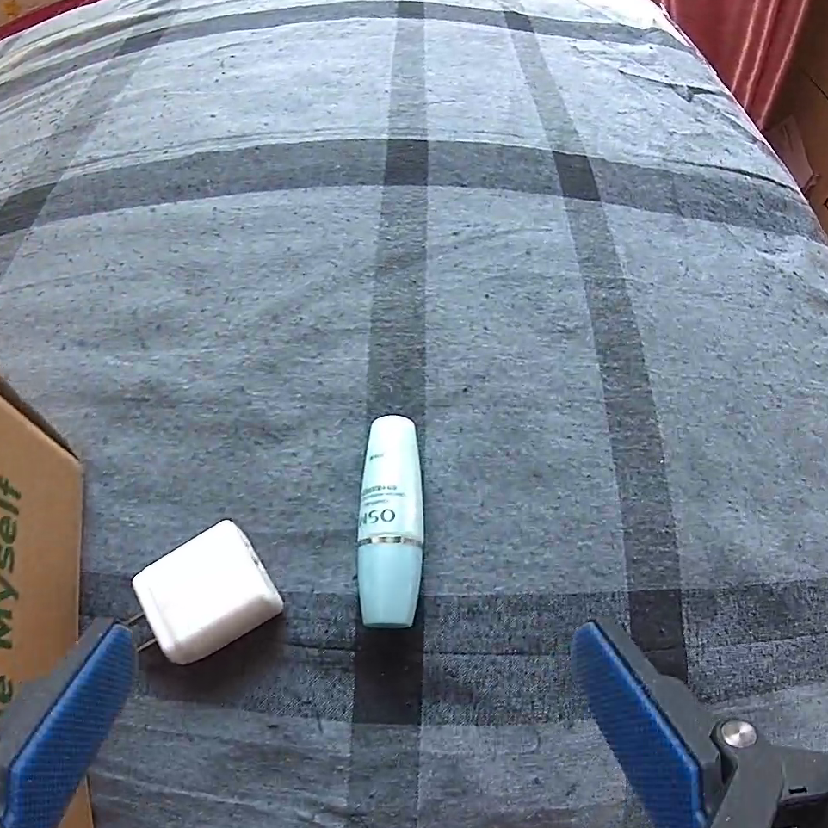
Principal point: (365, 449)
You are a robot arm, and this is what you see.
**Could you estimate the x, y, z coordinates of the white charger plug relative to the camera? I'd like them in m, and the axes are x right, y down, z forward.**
-0.060, 0.049, 0.199

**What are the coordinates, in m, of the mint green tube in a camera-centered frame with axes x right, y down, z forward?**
0.012, 0.012, 0.210

